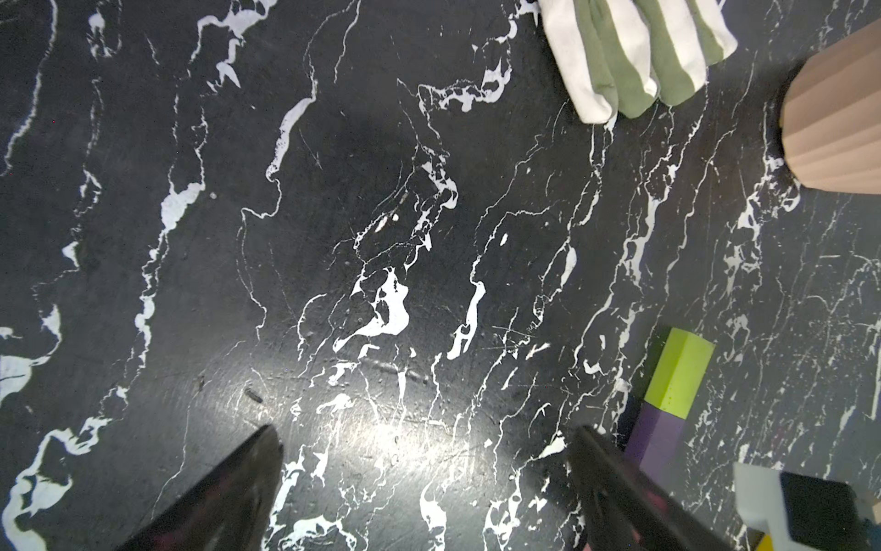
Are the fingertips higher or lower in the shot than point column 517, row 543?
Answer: Higher.
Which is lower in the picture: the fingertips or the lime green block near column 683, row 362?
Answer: The fingertips.
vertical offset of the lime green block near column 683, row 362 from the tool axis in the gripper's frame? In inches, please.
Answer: 3.1 inches down.
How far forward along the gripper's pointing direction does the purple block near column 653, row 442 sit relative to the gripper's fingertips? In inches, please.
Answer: 3.6 inches.
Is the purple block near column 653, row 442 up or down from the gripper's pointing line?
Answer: Down.
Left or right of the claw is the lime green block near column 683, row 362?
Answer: Right.
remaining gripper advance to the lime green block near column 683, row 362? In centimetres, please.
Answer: 11.8 centimetres.
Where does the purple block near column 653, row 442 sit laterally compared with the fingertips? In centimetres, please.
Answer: 17.0 centimetres right.
